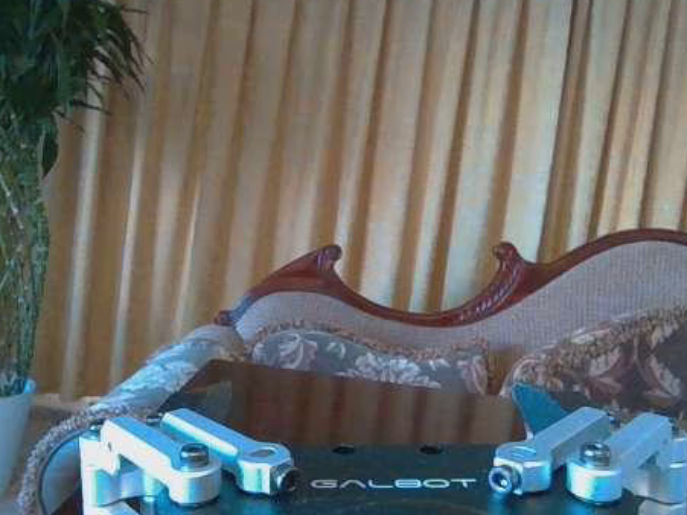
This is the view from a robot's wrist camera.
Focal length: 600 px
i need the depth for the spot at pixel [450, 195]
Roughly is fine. 2.5 m
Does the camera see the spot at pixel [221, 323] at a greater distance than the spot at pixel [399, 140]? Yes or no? No
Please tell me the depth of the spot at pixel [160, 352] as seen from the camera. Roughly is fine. 1.6 m
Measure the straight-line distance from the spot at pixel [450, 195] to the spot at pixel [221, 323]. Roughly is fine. 1.1 m
